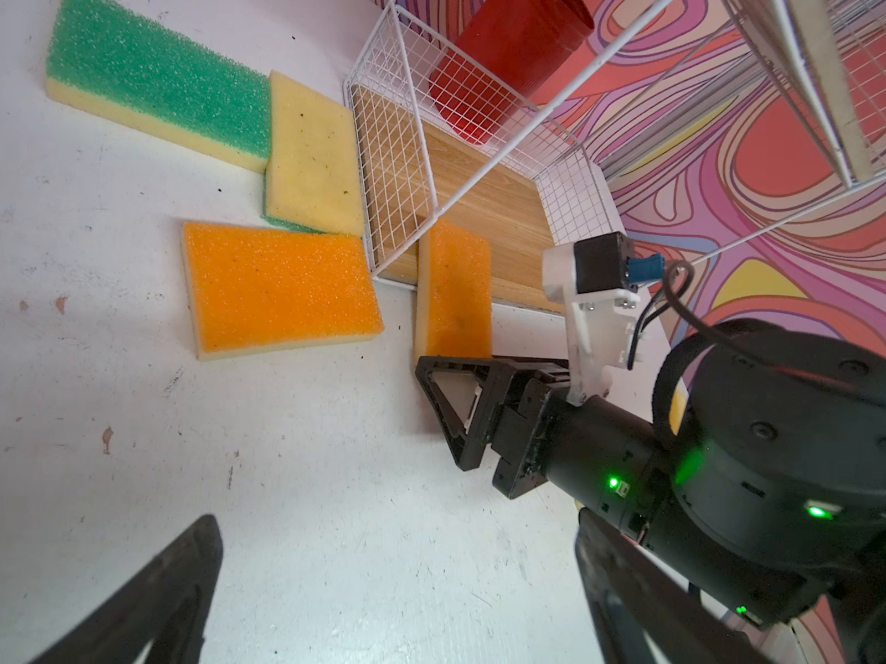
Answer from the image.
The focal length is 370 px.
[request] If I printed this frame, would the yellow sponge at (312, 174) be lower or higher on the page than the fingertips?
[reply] higher
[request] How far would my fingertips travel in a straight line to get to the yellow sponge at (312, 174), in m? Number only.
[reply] 0.238
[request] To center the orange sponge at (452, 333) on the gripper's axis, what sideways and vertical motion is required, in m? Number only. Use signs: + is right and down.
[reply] 0.046, 0.049
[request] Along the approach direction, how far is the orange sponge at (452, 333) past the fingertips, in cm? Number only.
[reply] 19.9
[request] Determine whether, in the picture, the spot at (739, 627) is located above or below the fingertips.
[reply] below
